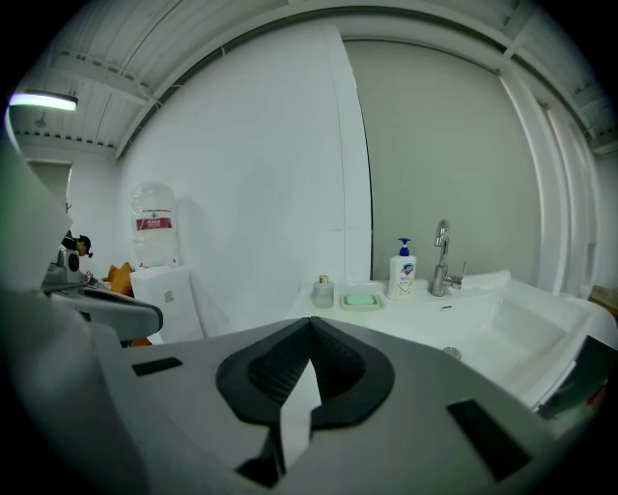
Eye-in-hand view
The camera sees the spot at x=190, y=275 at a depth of 0.78 m.
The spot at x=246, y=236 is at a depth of 0.63 m.
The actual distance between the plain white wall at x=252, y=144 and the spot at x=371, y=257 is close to 0.73 m.
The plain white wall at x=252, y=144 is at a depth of 0.58 m.
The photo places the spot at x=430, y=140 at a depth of 0.51 m.
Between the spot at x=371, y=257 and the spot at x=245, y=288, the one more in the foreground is the spot at x=371, y=257.
